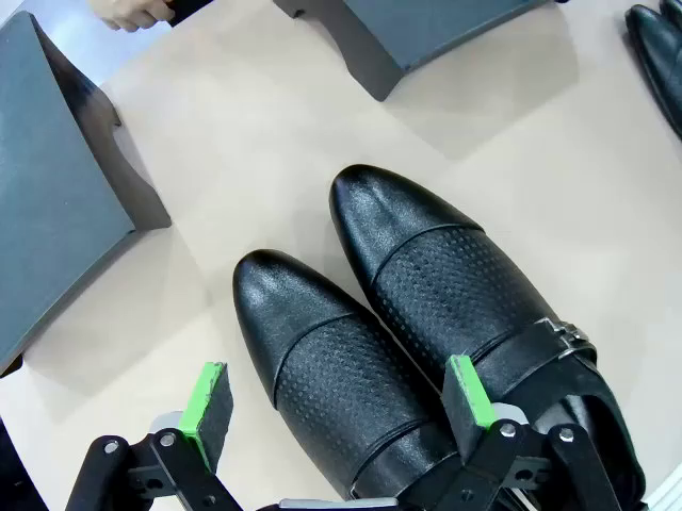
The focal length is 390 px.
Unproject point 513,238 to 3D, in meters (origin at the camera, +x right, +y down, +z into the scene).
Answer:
(0.119, -0.015, 0.247)

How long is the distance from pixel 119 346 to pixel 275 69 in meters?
0.254

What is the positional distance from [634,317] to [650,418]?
87mm

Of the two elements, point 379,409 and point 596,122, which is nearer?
point 379,409

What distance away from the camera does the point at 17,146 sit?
200mm

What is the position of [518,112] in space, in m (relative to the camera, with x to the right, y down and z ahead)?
(0.136, -0.114, 0.258)

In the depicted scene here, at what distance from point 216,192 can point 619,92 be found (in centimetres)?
35.0

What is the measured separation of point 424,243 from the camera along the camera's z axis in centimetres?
20.7

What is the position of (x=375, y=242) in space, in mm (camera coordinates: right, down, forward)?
(20, -11, 214)

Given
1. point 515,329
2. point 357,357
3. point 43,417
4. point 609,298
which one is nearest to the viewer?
point 515,329

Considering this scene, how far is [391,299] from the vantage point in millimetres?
205

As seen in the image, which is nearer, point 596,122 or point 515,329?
point 515,329

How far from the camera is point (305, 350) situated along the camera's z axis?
0.679 ft

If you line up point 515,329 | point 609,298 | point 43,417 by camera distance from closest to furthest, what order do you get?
point 515,329, point 609,298, point 43,417

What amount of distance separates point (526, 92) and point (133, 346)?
14.41 inches

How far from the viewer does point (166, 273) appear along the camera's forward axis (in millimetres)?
270

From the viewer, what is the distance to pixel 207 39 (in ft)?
0.972

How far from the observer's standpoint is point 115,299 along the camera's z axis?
10.70 inches

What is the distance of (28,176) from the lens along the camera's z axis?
0.662 feet

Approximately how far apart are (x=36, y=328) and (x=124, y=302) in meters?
0.076

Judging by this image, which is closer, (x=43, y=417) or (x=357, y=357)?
(x=357, y=357)

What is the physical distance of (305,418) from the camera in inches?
7.88

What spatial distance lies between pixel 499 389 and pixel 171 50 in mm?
370
